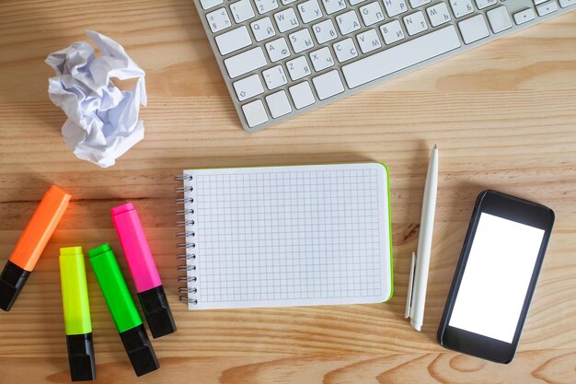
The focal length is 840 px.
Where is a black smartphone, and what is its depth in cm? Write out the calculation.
Pixel: (495, 277)
Endpoints: (473, 354), (519, 198)
Span in pixels = √((519 − 473)² + (354 − 198)²) = 163 px
Actual span ≈ 12.1 cm
Depth = focal length × actual span / span in pixels = 840 × 12.1 / 163 = 62.4 cm
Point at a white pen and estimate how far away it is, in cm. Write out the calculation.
Pixel: (422, 246)
Endpoints: (415, 329), (435, 145)
Span in pixels = √((435 − 415)² + (329 − 145)²) = 185 px
Actual span ≈ 13.7 cm
Depth = focal length × actual span / span in pixels = 840 × 13.7 / 185 = 62.2 cm
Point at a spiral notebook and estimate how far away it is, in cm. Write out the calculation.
Pixel: (285, 237)
Endpoints: (178, 244), (390, 231)
Span in pixels = √((390 − 178)² + (244 − 231)²) = 212 px
Actual span ≈ 15.8 cm
Depth = focal length × actual span / span in pixels = 840 × 15.8 / 212 = 62.6 cm
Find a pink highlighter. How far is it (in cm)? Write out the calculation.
Pixel: (143, 271)
Endpoints: (120, 205), (165, 334)
Span in pixels = √((165 − 120)² + (334 − 205)²) = 137 px
Actual span ≈ 9.8 cm
Depth = focal length × actual span / span in pixels = 840 × 9.8 / 137 = 60.1 cm
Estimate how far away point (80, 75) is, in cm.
58.1
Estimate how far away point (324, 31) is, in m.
0.614
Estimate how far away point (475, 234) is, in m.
0.626
